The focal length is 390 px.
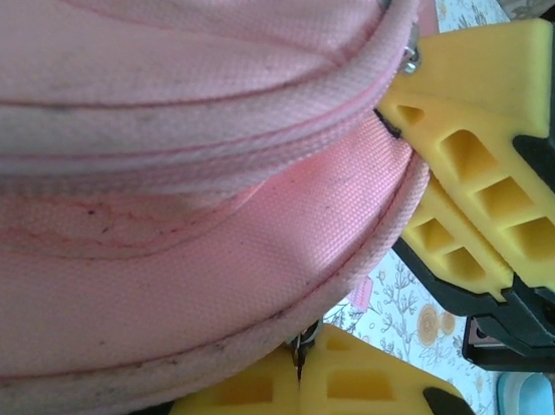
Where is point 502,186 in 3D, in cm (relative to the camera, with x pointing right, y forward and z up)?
(4.8, 8.1, 0.4)

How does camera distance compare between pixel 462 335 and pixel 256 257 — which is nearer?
pixel 256 257

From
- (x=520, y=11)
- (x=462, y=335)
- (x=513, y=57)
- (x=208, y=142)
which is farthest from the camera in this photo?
(x=520, y=11)

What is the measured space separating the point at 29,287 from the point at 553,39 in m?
0.106

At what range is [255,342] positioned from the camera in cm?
6.3

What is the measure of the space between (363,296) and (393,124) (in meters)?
0.243

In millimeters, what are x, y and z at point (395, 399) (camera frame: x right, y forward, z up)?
(19, 61, -30)

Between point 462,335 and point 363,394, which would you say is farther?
point 462,335

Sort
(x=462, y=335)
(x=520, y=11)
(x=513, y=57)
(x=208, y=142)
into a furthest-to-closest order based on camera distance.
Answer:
1. (x=520, y=11)
2. (x=462, y=335)
3. (x=513, y=57)
4. (x=208, y=142)

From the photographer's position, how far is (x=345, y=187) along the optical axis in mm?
73

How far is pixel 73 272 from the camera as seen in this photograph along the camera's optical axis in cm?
6.0

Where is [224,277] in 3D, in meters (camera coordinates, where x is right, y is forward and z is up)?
(-0.008, 0.063, -0.011)

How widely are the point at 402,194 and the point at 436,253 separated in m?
0.029

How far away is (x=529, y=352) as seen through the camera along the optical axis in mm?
101

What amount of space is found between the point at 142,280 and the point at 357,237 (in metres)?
0.037

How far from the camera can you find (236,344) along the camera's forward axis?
0.206 feet

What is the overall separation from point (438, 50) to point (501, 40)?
0.012 meters

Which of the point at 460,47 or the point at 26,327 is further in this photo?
the point at 460,47

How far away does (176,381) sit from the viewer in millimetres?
60

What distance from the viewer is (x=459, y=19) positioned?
449 millimetres

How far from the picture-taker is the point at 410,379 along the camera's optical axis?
0.215ft

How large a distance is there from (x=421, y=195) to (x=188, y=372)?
5.8 centimetres

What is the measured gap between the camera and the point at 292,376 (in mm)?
68
